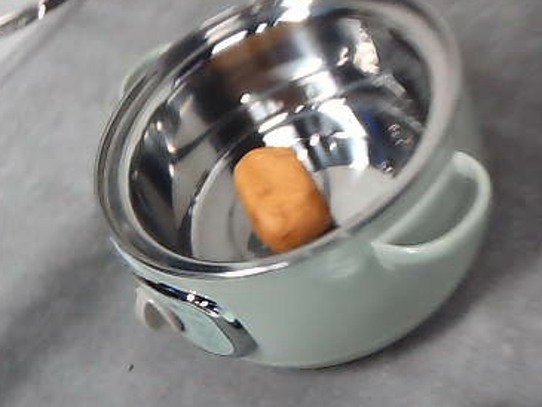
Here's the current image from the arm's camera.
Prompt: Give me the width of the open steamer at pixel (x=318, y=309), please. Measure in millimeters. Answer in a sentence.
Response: The real-world width of the open steamer at pixel (x=318, y=309) is close to 221 mm.

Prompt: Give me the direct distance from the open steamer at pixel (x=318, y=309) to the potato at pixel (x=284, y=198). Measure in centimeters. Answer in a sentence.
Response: A string stretched from the open steamer at pixel (x=318, y=309) to the potato at pixel (x=284, y=198) would measure 9 cm.

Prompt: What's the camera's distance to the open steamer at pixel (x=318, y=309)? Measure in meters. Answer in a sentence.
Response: The open steamer at pixel (x=318, y=309) sits 0.38 m from the camera.

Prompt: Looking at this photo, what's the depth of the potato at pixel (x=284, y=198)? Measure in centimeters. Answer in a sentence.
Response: The estimated depth of the potato at pixel (x=284, y=198) from the camera is 42 cm.

